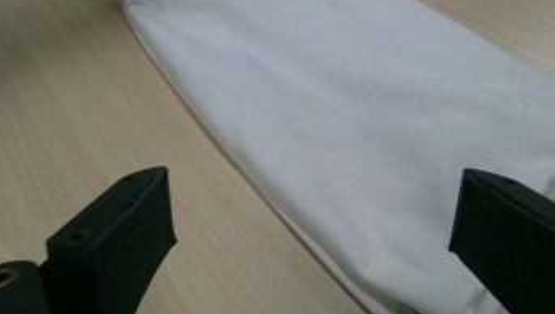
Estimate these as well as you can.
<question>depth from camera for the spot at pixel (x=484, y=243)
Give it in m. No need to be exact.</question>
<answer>It's roughly 0.08 metres from the lens.</answer>
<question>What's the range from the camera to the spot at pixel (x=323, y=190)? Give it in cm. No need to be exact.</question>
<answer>I'd say 18 centimetres.</answer>
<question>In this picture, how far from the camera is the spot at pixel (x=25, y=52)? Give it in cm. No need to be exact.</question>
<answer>Maybe 28 centimetres.</answer>
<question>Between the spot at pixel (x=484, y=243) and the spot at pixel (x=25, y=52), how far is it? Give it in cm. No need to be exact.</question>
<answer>Around 34 centimetres, point to point.</answer>
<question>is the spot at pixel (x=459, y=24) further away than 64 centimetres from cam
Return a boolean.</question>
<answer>False</answer>
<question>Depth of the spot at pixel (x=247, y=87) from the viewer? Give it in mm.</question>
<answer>232 millimetres from the camera.</answer>
